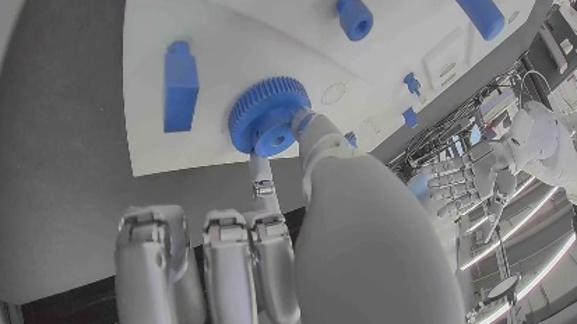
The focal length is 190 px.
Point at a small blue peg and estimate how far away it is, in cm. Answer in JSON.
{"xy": [352, 14], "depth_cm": 6.2}
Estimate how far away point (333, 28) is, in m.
0.08
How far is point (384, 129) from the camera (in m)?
0.30
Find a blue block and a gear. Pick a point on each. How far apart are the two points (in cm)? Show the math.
Blue block: at (180, 85), depth: about 5.2 cm
Gear: at (268, 115), depth: about 11.2 cm
Offset across the image: about 2.0 cm
Depth offset = 11.2 - 5.2 = 6.0 cm
Total distance = sqrt(offset across the image^2 + depth offset^2) = sqrt(2.0^2 + 6.0^2) = 6.3 cm
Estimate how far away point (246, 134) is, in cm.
11.9
